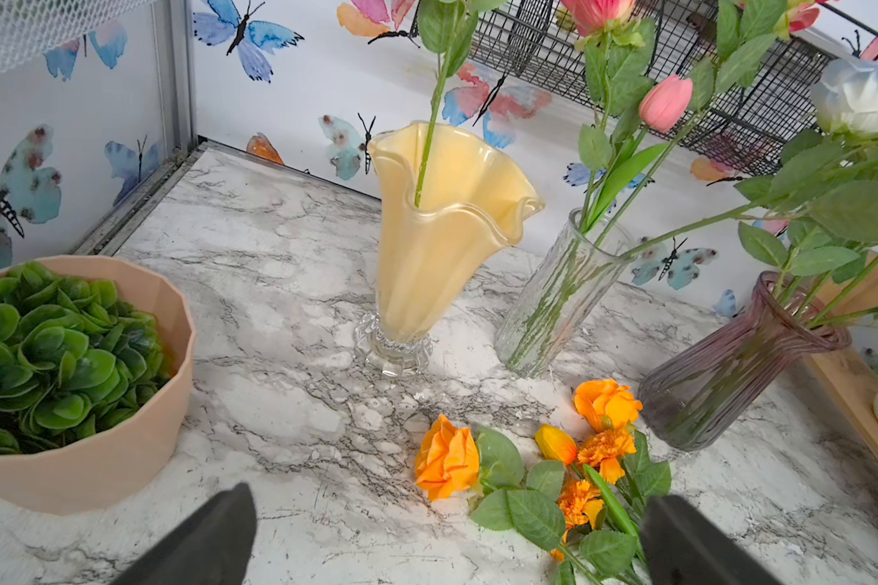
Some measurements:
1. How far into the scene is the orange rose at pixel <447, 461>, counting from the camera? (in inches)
14.4 in.
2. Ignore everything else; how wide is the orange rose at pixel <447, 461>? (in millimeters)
55 mm.
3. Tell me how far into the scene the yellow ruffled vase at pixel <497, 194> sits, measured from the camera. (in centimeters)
37.9 cm.
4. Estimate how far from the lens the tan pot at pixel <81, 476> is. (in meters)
0.240 m.
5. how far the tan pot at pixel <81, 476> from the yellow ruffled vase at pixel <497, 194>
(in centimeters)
34.1 cm.
